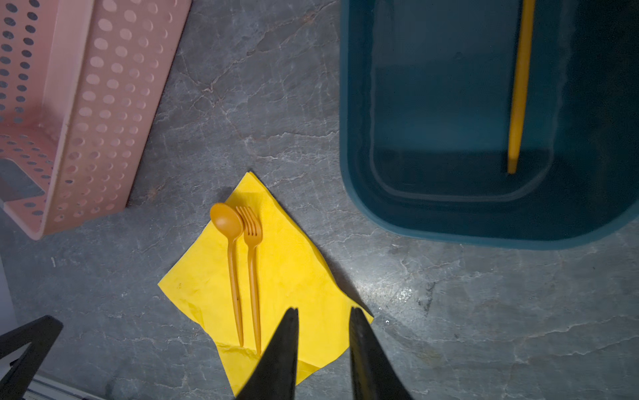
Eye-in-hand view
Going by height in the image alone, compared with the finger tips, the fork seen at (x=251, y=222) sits higher.
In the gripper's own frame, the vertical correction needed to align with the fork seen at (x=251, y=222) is 54 millimetres down.
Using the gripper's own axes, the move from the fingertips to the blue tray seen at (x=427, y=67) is 88 millimetres to the right, 90 millimetres up and 144 millimetres forward.
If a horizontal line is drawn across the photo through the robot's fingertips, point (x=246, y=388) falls below it.
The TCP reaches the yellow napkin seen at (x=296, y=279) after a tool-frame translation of 27 millimetres to the left, 104 millimetres down and 119 millimetres forward.
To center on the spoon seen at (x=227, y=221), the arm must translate left.
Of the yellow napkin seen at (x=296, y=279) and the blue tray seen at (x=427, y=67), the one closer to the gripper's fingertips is the yellow napkin.
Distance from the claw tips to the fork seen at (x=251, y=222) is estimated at 176 millimetres.
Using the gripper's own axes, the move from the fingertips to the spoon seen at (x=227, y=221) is 103 millimetres to the left, 51 millimetres down and 147 millimetres forward.
